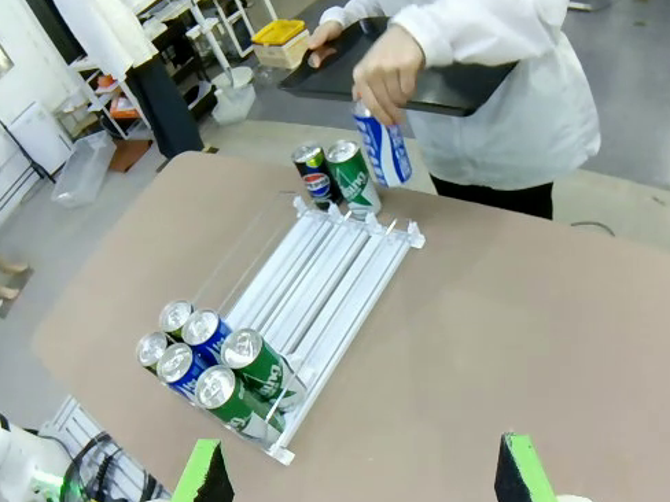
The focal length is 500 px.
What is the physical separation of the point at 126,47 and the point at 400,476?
2.215 metres

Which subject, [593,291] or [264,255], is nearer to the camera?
[593,291]

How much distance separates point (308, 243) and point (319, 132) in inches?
77.34

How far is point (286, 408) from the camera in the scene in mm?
611

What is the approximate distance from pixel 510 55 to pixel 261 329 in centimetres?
51.9

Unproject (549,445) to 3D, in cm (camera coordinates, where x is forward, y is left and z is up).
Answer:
(49.0, -23.8, -21.4)

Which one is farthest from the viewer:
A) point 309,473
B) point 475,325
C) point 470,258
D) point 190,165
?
point 190,165

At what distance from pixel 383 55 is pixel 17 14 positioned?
4.419 metres

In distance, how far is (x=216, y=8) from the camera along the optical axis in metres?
3.306

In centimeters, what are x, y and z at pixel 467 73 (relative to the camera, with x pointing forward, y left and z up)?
(70.7, -19.5, 27.2)

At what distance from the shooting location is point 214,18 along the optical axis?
3.107 meters

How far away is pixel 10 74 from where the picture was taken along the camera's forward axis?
350.8cm

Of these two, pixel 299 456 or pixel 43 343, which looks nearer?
pixel 299 456

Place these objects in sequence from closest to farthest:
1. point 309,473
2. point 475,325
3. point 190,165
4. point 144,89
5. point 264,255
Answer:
point 309,473 < point 475,325 < point 264,255 < point 190,165 < point 144,89

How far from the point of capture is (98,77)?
10.714 ft

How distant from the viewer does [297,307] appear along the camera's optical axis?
0.735 meters

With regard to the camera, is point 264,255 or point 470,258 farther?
point 264,255

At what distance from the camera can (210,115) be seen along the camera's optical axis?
3.290m

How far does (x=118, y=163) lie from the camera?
10.638ft

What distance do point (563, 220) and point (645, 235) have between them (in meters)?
0.326

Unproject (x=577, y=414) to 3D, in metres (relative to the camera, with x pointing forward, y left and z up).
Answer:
(0.500, -0.274, -0.184)

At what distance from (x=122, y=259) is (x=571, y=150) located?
0.913m

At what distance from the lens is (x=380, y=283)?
709 mm
